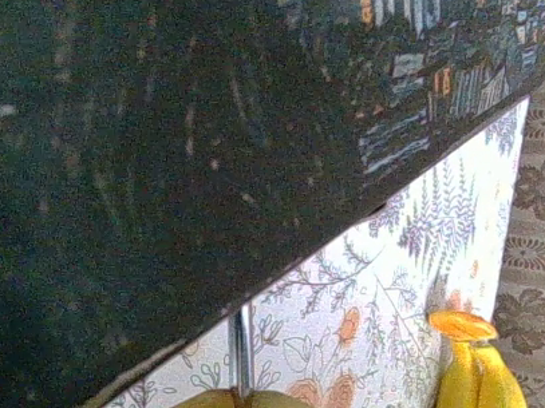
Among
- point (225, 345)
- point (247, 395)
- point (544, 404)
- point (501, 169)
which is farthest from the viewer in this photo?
point (544, 404)

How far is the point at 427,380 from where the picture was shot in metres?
0.381

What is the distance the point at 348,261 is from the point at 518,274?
38.3cm

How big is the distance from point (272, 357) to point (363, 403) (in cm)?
10.6

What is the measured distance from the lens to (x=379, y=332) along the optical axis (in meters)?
0.302

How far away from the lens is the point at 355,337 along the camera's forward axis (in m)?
0.276

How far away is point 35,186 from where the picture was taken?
4.8 centimetres

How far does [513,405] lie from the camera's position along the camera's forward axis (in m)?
0.364

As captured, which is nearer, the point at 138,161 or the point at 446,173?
the point at 138,161

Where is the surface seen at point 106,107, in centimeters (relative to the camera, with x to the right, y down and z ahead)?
(-1.7, -1.0, 5.2)

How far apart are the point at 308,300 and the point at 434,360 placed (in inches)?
7.85

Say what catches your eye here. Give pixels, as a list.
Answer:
- thin silver shackle (241,353)

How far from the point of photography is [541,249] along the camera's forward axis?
22.07 inches

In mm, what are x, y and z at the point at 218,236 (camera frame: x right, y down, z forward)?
(-7, 4, 65)

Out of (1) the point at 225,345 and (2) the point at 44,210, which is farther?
(1) the point at 225,345

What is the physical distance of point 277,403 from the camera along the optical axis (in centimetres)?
8.3

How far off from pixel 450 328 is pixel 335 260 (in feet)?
0.504

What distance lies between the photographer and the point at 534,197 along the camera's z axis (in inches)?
22.64
